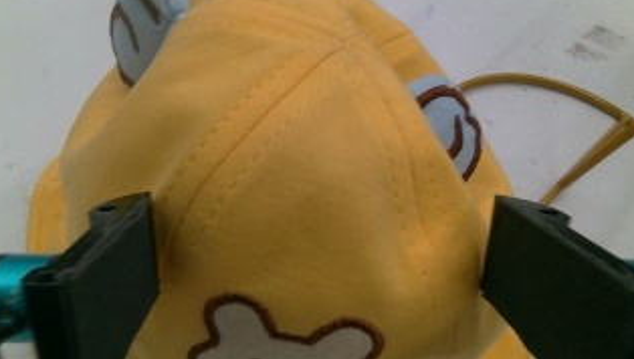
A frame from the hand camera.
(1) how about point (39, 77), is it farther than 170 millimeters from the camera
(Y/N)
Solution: Y
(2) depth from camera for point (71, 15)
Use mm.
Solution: 252 millimeters
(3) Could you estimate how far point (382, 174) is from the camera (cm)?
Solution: 8.9 centimeters
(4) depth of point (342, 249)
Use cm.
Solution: 8.6 centimeters
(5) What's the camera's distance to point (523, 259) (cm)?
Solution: 8.7 centimeters
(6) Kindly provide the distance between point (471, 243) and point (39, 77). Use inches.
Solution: 9.1 inches
